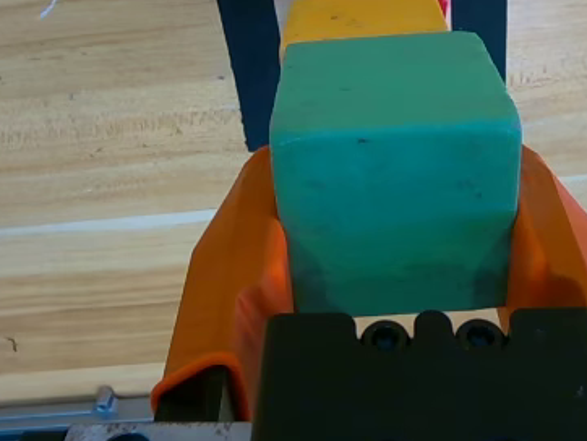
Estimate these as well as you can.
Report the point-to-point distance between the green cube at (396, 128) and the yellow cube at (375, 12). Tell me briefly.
~6.2 centimeters

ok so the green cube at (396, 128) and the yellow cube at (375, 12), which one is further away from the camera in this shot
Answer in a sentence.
The yellow cube is further.

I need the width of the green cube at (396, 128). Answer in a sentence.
I'd say 4.2 centimeters.

